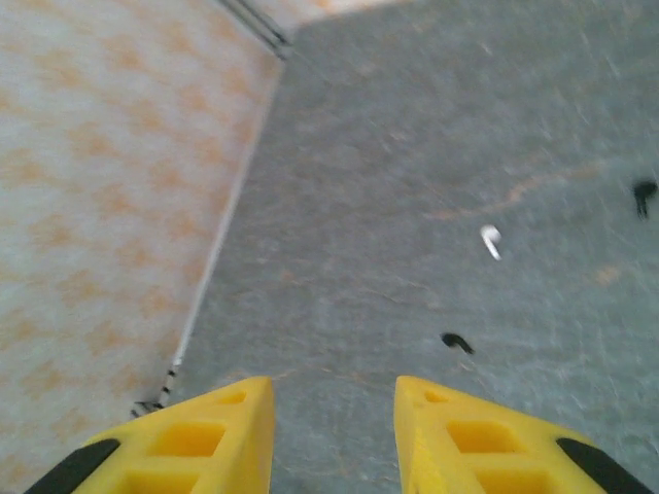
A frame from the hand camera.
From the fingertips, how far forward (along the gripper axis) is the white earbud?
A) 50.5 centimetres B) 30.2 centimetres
B) 30.2 centimetres
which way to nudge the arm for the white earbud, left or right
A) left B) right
B) right
